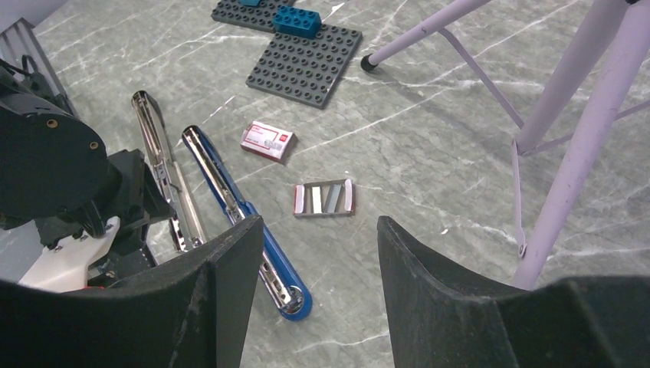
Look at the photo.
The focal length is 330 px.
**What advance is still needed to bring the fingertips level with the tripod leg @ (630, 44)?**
5.7 cm

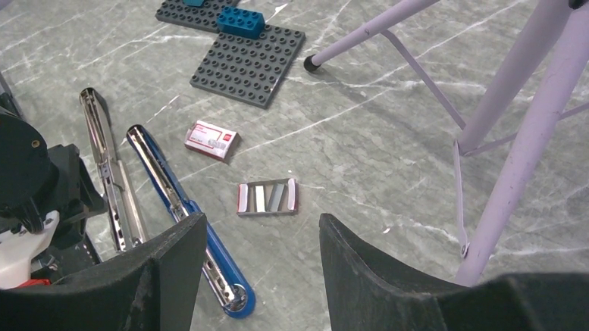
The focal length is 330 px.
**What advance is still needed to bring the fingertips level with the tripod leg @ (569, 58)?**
5.4 cm

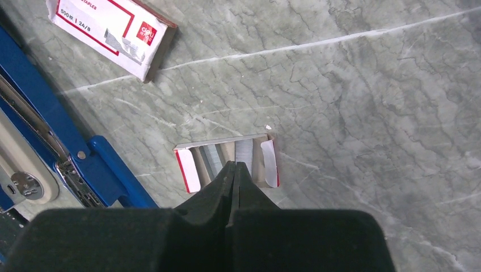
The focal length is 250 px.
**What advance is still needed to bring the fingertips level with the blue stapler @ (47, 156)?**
1.5 cm

